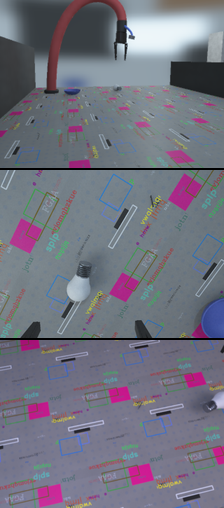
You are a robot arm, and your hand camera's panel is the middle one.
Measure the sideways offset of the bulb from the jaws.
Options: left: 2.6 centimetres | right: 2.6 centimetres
left: 2.6 centimetres
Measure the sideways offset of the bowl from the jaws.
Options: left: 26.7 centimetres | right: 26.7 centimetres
right: 26.7 centimetres
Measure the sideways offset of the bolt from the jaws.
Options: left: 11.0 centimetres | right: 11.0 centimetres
right: 11.0 centimetres
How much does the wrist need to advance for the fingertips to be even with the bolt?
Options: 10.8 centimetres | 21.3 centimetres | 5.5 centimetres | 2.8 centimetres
21.3 centimetres
